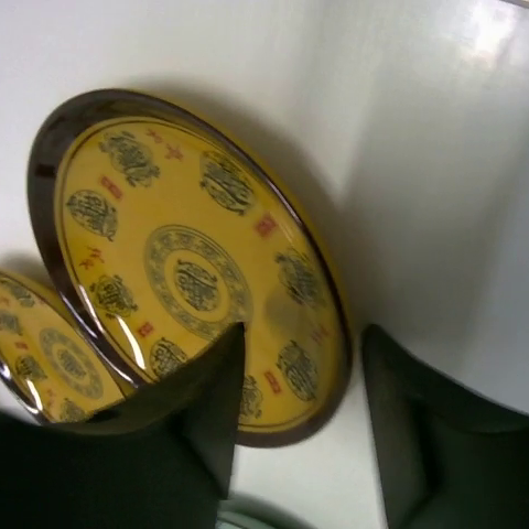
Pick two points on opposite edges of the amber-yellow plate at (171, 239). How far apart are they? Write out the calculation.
True span ≈ 14.4 cm
Opposite edges: (70, 101), (310, 433)
Span in the image = √((310 - 70)² + (433 - 101)²) = 410 px
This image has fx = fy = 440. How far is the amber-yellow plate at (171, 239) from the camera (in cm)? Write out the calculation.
Depth = focal length × true span / span in the image = 440 × 14.4 / 410 = 15.5 cm
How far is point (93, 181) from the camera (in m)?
0.169
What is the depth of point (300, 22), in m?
0.110
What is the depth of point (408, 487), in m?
0.086
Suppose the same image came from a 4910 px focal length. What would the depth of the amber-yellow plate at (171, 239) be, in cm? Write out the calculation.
Depth = focal length × true span / span in the image = 4910 × 14.4 / 410 = 172.4 cm
